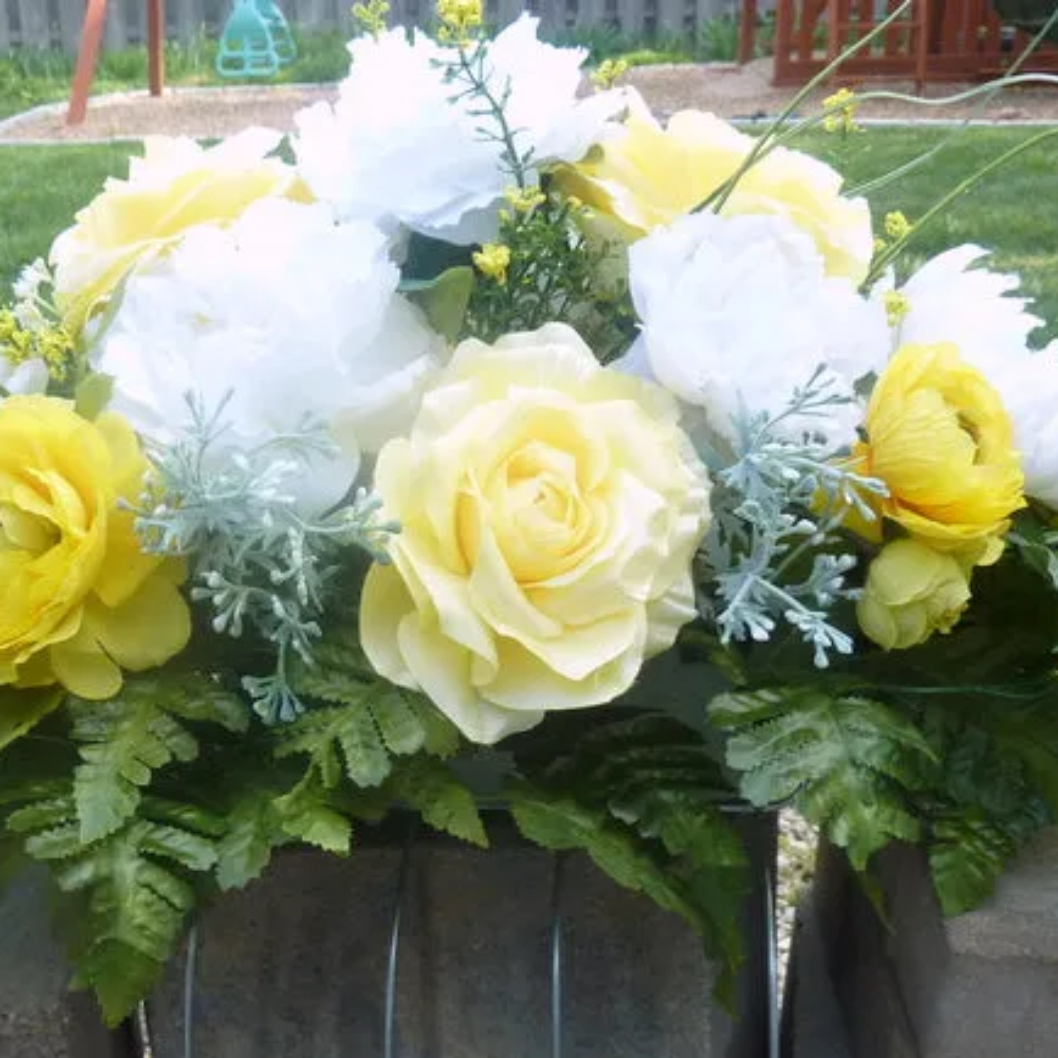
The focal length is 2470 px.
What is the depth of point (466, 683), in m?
0.692
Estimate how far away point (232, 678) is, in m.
0.747
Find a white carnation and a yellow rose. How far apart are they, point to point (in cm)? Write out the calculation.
White carnation: at (271, 342), depth ~ 70.7 cm
Yellow rose: at (532, 535), depth ~ 68.0 cm
Gap across the image ~ 9.2 cm
Depth gap = 70.7 - 68.0 = 2.7 cm
Total distance = sqrt(gap across the image**2 + depth gap**2) = sqrt(9.2**2 + 2.7**2) = 9.6 cm
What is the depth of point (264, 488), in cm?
69.0
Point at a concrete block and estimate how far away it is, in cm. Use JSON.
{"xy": [447, 983], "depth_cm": 79.5}
